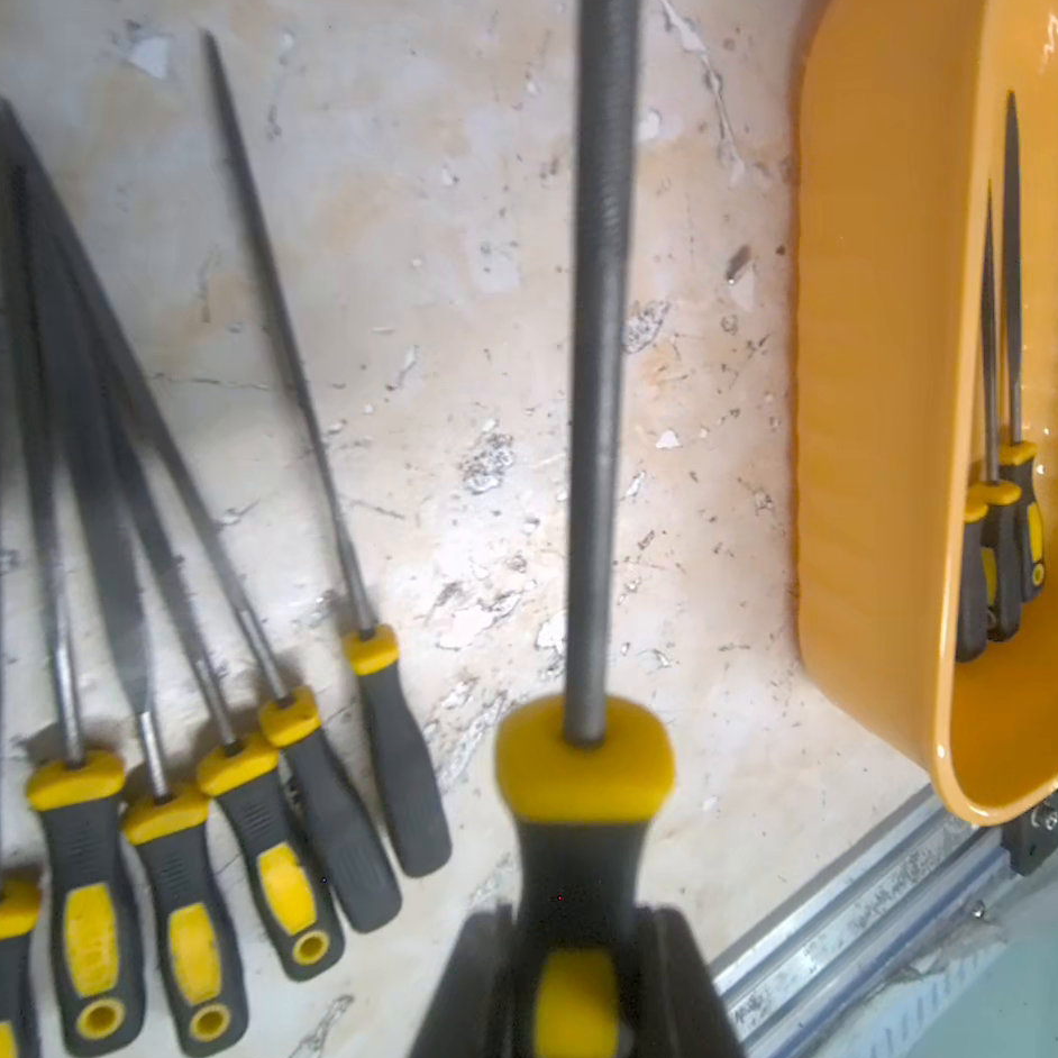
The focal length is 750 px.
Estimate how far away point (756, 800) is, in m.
0.275
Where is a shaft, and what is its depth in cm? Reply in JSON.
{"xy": [601, 73], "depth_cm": 6.1}
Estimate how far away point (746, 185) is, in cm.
21.4
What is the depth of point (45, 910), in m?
0.162
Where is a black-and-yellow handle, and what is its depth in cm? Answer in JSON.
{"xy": [99, 990], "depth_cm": 15.7}
